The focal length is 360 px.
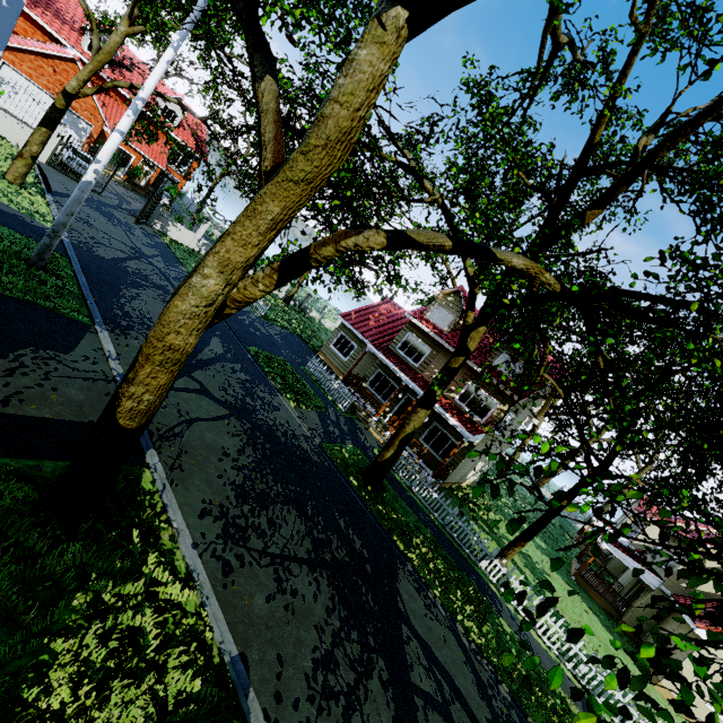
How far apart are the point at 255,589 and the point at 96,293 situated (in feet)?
35.5

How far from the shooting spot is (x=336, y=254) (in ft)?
15.7

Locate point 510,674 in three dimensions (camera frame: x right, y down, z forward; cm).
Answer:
(401, 847, 977)

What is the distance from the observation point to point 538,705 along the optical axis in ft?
30.7

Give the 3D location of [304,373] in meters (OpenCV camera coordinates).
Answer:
(-3.23, 0.67, 20.48)

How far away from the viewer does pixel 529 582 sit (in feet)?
53.7

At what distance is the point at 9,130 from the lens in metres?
19.2

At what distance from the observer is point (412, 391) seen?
2144 cm

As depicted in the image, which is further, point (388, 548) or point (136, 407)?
point (388, 548)

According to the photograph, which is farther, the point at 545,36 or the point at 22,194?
the point at 22,194

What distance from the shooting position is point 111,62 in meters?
14.7

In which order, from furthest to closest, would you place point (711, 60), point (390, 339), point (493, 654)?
point (390, 339) > point (493, 654) > point (711, 60)

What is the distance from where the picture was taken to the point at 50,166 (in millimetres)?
20906

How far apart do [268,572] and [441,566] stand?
7179mm

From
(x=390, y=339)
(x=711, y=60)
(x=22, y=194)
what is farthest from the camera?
(x=390, y=339)

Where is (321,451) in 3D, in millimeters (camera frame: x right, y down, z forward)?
(-1513, 3389, 13641)

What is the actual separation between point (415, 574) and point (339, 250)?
399 inches

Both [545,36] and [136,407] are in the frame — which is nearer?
[136,407]

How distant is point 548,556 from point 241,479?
2286 cm

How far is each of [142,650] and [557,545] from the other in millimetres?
31625

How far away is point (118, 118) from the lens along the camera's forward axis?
30.6 m

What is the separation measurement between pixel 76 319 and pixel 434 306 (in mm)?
17560

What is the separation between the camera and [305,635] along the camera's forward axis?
6508 mm
